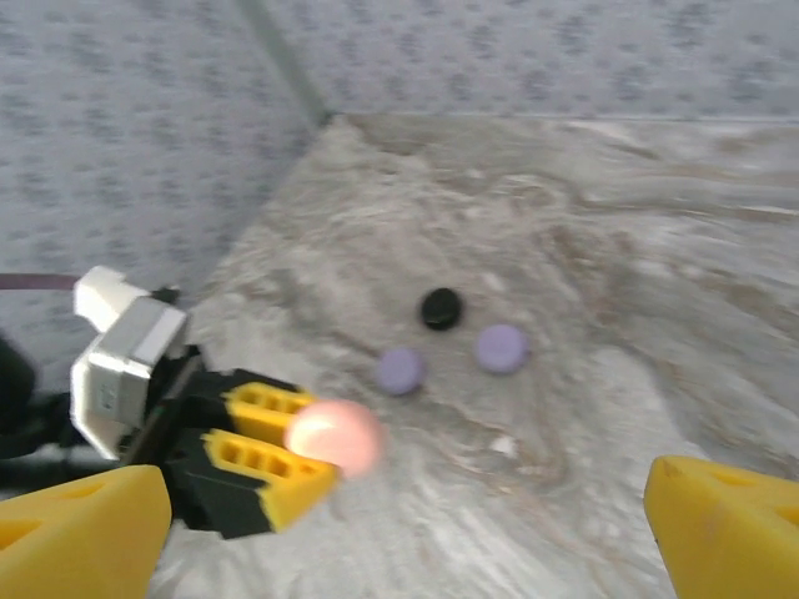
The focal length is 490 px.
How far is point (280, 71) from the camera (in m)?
0.83
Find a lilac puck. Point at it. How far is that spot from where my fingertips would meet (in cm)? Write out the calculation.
Where the fingertips would meet: at (406, 484), depth: about 9.3 cm
Lilac puck: at (503, 346), depth: about 46.1 cm
Forward = object depth - fingertip depth = 46.1 - 9.3 = 36.8 cm
Right of the fingertips: about 9.6 cm
Down from the fingertips: about 0.8 cm
Distance = sqrt(forward^2 + right^2 + down^2) = sqrt(36.8^2 + 9.6^2 + 0.8^2) = 38.0 cm
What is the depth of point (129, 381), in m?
0.19
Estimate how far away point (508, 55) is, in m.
0.61
